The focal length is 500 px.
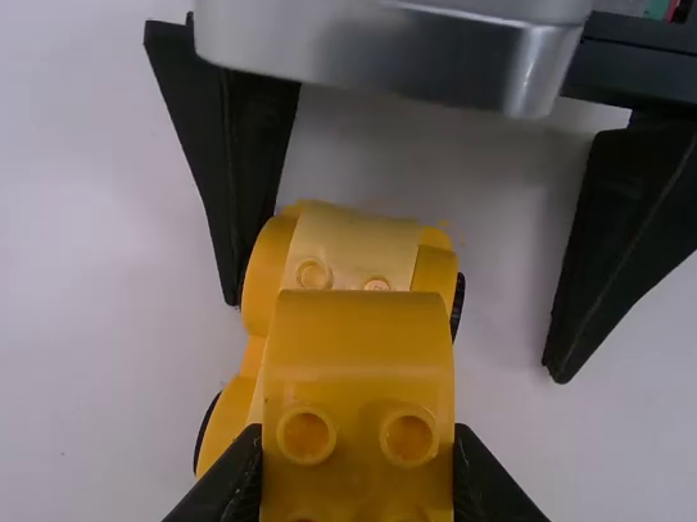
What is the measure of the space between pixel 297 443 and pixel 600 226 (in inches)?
4.02

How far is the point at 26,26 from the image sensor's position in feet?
0.616

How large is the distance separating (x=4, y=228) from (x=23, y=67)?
0.061m

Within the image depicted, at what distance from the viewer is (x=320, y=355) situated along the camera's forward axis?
8.5 cm

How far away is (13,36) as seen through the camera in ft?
0.615

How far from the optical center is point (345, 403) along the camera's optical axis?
8.3 cm

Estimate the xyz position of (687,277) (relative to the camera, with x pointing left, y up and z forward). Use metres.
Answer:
(-0.107, -0.005, 0.157)

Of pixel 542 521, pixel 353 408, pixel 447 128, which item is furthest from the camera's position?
pixel 447 128

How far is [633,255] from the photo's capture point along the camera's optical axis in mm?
120

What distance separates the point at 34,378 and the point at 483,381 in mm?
147

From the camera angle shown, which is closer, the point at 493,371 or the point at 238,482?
the point at 238,482

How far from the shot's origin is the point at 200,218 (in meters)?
0.171

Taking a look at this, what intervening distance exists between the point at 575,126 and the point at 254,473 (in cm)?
15.1

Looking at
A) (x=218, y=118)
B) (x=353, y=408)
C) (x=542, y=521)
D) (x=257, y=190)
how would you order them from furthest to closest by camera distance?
(x=257, y=190) > (x=218, y=118) > (x=353, y=408) > (x=542, y=521)

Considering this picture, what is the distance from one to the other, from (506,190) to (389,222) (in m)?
0.054

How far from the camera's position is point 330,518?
80mm

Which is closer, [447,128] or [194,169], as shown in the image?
[194,169]

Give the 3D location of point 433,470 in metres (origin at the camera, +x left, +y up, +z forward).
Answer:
(-0.014, -0.034, 0.081)

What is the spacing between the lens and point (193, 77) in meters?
0.119

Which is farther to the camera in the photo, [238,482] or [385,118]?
[385,118]

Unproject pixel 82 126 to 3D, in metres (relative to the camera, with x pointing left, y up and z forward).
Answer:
(0.095, 0.048, 0.179)

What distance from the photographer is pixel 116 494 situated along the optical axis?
0.156 m

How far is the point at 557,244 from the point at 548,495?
7.8 cm
